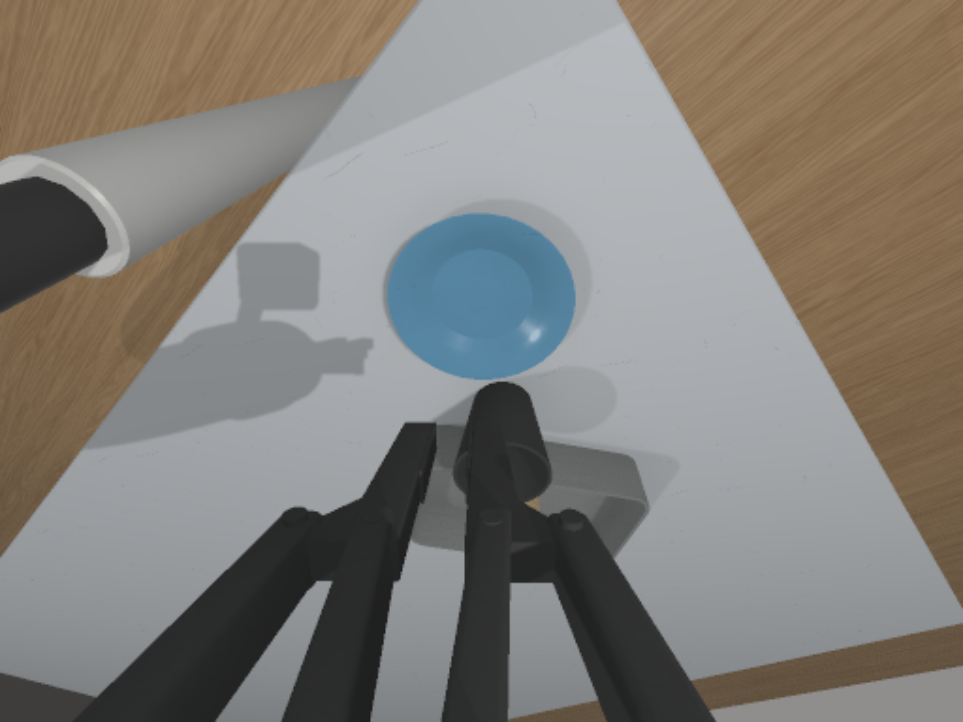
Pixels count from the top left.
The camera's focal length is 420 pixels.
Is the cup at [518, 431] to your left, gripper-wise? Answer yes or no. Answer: no
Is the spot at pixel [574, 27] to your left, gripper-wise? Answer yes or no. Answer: no
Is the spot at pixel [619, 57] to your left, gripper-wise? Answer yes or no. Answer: no
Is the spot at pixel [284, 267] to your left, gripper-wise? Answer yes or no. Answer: yes
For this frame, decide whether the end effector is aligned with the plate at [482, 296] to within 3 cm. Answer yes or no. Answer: yes
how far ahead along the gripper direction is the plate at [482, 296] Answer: Around 23.1 cm forward.
